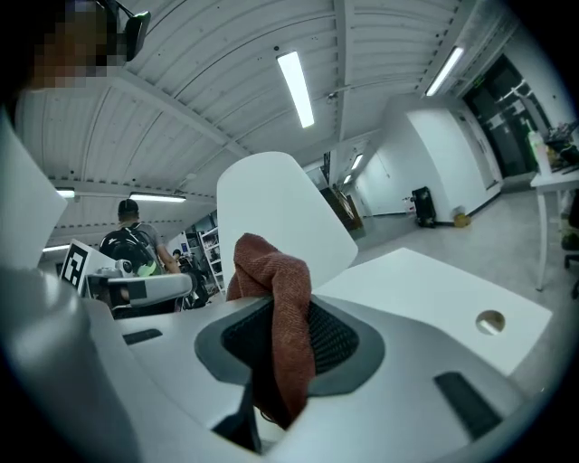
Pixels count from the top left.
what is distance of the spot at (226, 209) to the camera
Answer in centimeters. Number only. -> 16.5
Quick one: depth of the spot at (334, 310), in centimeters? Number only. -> 7.2
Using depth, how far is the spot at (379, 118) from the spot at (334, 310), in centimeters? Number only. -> 408.2
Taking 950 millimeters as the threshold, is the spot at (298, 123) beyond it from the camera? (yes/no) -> Yes.
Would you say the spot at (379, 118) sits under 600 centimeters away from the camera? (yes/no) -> Yes.
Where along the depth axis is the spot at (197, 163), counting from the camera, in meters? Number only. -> 2.194
